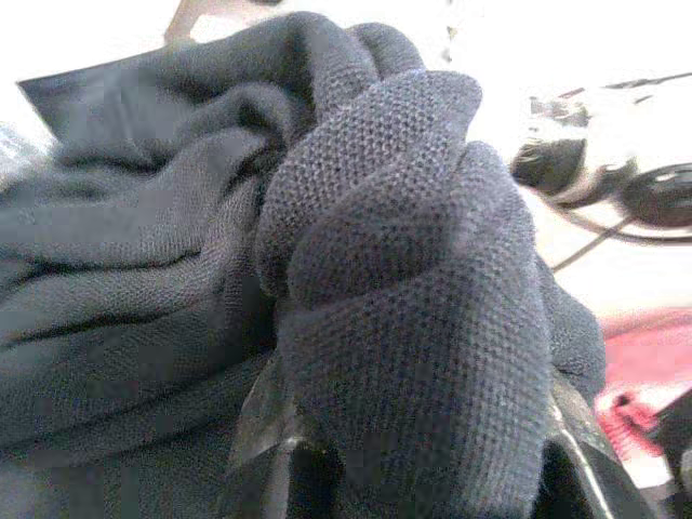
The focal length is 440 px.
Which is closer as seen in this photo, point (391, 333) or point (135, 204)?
point (391, 333)

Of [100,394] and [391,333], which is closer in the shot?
[391,333]

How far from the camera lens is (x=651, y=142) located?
0.24 m

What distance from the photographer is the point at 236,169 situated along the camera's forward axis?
0.08m

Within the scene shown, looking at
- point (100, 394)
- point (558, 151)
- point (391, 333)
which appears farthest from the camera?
point (558, 151)

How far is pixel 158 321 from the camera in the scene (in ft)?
0.26

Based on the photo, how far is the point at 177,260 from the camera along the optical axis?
0.269ft

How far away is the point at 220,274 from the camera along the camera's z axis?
8.0cm

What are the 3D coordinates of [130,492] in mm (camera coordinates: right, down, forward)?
(-42, 45, 83)

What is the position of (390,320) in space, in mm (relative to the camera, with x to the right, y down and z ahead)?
(5, 7, 51)

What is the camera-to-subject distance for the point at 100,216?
83mm

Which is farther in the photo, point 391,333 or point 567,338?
point 567,338

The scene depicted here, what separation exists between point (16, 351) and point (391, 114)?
7.9 cm

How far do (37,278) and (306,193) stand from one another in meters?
0.06

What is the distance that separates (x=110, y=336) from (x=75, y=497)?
3.4cm

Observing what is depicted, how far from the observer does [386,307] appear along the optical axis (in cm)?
5.1

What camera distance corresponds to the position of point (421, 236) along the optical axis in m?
0.05

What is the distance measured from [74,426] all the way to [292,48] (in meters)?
0.08

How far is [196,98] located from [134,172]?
0.85 inches

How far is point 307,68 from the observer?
69mm

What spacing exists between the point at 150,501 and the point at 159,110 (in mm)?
79

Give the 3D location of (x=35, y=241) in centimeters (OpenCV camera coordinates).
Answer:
(-6.0, -0.3, 8.3)

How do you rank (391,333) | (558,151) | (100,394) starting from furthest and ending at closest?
1. (558,151)
2. (100,394)
3. (391,333)
